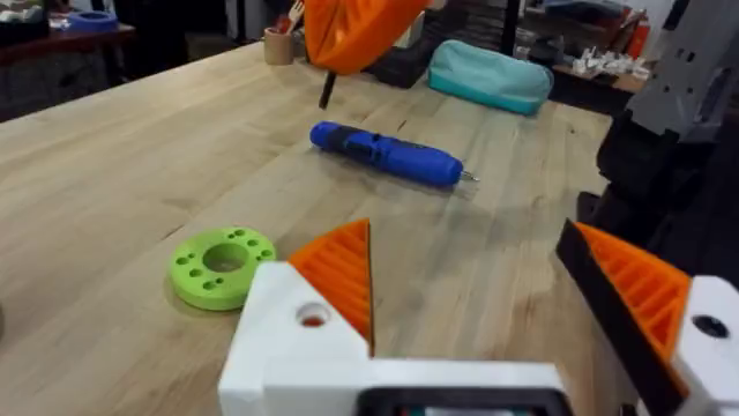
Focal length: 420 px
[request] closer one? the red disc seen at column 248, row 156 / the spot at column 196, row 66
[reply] No red disc visible.
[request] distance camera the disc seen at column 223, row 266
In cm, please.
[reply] 37.2 centimetres.
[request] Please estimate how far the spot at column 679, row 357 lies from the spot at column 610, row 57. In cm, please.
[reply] 170.0 centimetres.
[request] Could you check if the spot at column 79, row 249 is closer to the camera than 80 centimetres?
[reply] Yep.
